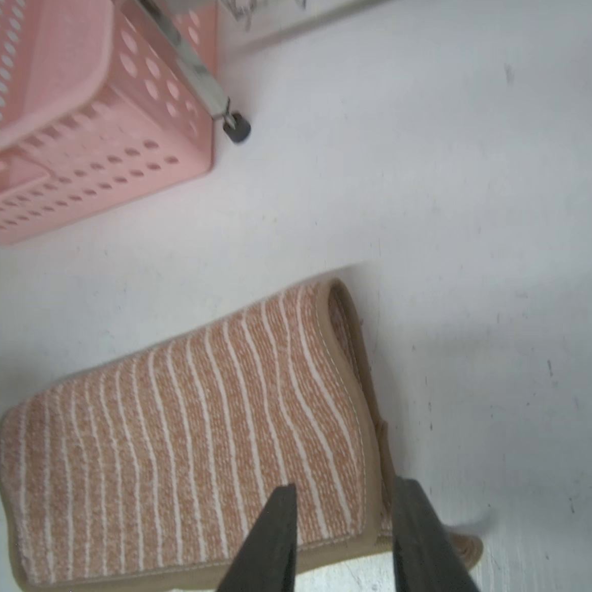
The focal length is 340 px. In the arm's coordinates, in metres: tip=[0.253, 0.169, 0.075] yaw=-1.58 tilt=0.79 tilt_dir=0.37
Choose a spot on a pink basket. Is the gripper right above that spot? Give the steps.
Pink basket: pixel (41, 118)
Spot straight below the gripper: (352, 456)
Error right in the picture: about -0.136 m
Error up in the picture: about 0.146 m
Picture right, in the arm's axes = (cos(yaw), sin(yaw)) = (cos(-1.58), sin(-1.58)) = (-0.009, -1.000)
Picture up, in the arm's axes = (-sin(yaw), cos(yaw)) = (1.000, -0.009)
Move = error right * picture right + error up * picture up = -0.136 * (-0.009, -1.000) + 0.146 * (1.000, -0.009) = (0.147, 0.135) m
Goal = tip + move = (0.253, 0.169) + (0.147, 0.135) = (0.400, 0.304) m
Distance to move = sqrt(0.147^2 + 0.135^2) = 0.200 m
Lined up (within 0.02 m)? 0.200 >= 0.02, so no
